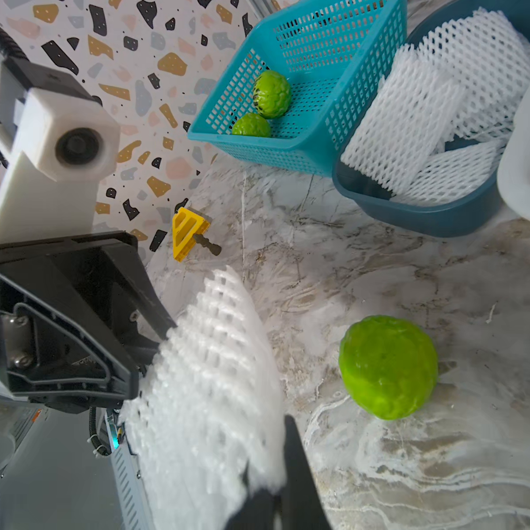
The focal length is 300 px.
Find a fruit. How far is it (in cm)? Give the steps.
Pixel: (387, 354)
Edges: (346, 387), (432, 344)
Size in the image = √((432 - 346)² + (387 - 344)²) = 96 px
Actual size ≈ 7.1 cm
Distance = focal length · actual size / size in the image = 300 · 7.1 / 96 = 22.2 cm
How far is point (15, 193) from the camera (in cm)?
14.2
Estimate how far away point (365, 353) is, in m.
0.220
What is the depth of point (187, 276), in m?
0.553
